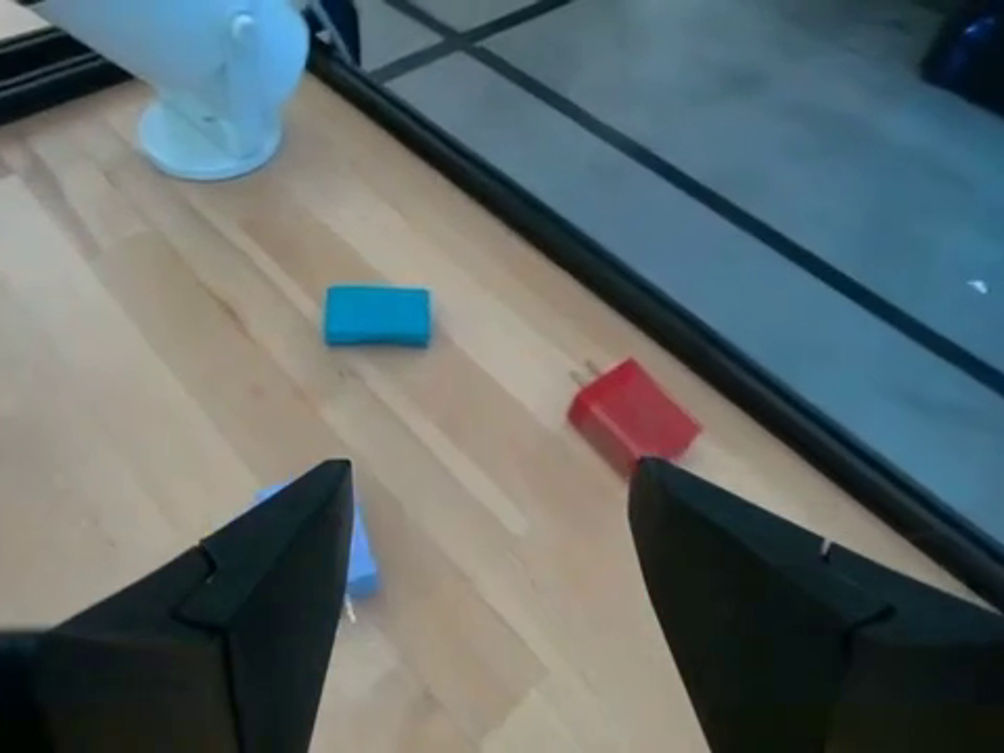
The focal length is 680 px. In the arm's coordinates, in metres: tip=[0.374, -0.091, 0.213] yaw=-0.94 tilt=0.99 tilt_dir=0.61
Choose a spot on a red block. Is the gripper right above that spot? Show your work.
Red block: at (632, 421)
Going straight down, the gripper lands at: (438, 725)
Offset right in the image ~ 0.102 m
Offset up in the image ~ 0.143 m
Image right, in the arm's axes = (cos(yaw), sin(yaw)) = (cos(-0.94), sin(-0.94)) = (0.590, -0.808)
Image up, in the arm's axes = (-sin(yaw), cos(yaw)) = (0.808, 0.590)
Move = offset right * image right + offset up * image up = 0.102 * (0.590, -0.808) + 0.143 * (0.808, 0.590) = (0.176, 0.002) m
Target = tip + move = (0.374, -0.091) + (0.176, 0.002) = (0.550, -0.089) m
Distance to move = sqrt(0.176**2 + 0.002**2) = 0.176 m
Lined up (within 0.02 m)? 0.176 >= 0.02, so no
